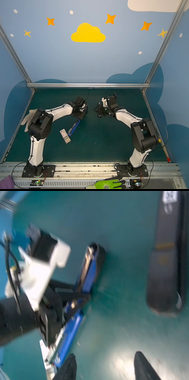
Q1. Operator check: the stapler at [87, 272] left or right of TCP?
A1. left

Q2. What distance along the pointing axis separates the jaws from the white tag at [170, 194]? I need it in m.
A2. 0.107

Q3. Would the gripper still be short of the stapler at [87, 272] after advancing 0.4 m in the direction it points? Reply YES or NO.
A3. NO

